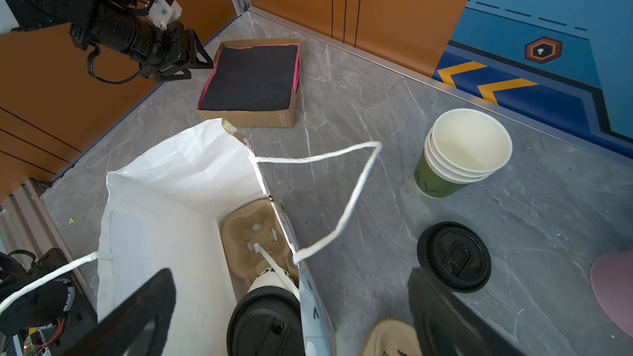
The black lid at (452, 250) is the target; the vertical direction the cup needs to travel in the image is down.
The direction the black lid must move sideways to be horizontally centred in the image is left.
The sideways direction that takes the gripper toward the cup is right.
